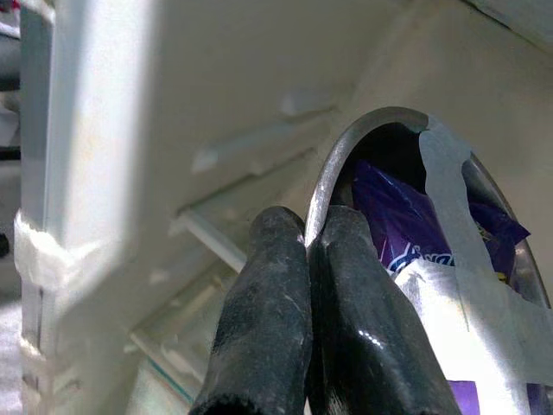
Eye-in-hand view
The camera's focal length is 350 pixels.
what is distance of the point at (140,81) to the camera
12.8 cm.
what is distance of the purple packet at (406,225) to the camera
12.2 cm.
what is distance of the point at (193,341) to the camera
33.8 cm.
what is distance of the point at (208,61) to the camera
15.3 cm.
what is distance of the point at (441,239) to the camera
12.4 cm.
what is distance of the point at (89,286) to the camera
20.4 cm.
